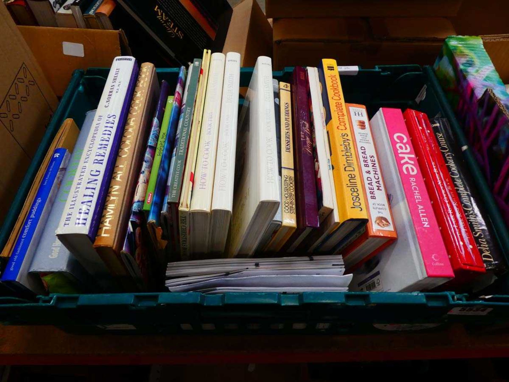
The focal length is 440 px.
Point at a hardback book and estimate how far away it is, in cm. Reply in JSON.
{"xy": [97, 167], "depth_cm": 55.9}
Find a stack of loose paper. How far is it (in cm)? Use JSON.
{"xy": [259, 275], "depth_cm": 61.3}
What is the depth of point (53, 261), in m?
0.583
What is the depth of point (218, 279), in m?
0.606
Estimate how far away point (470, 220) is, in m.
0.628
